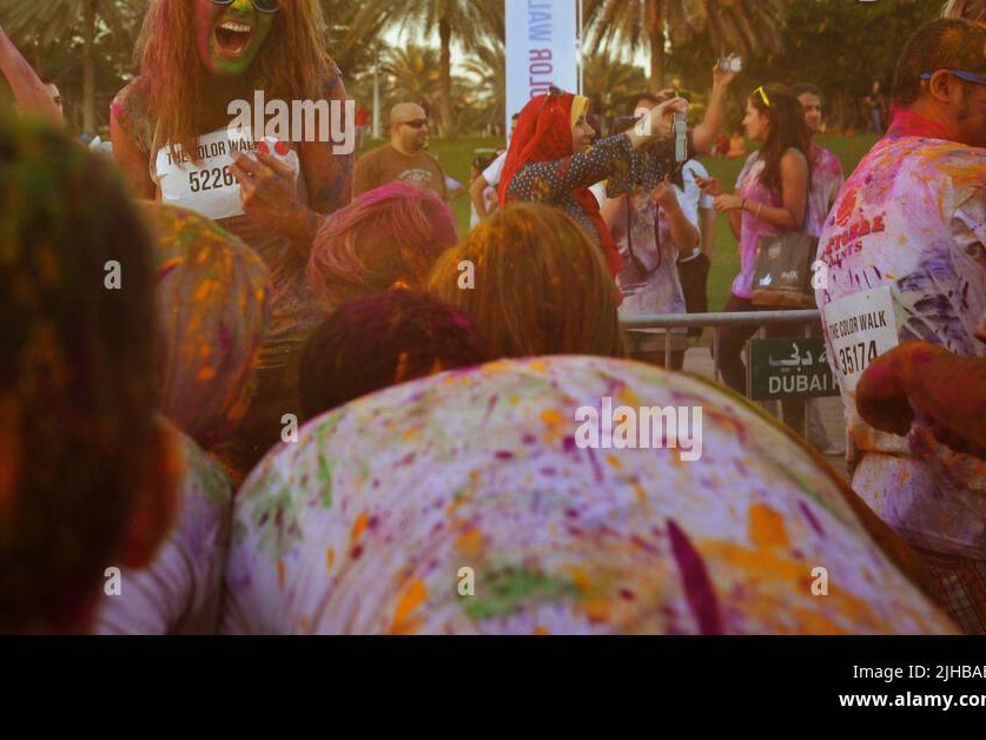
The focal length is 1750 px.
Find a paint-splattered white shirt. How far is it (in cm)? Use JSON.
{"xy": [553, 515], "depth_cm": 141.3}
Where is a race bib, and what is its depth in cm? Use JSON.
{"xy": [213, 172], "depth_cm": 233.0}
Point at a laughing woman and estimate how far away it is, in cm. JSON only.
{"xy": [220, 163], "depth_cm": 233.5}
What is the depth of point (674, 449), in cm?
145.8
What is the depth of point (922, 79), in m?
2.282
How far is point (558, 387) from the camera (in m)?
1.498
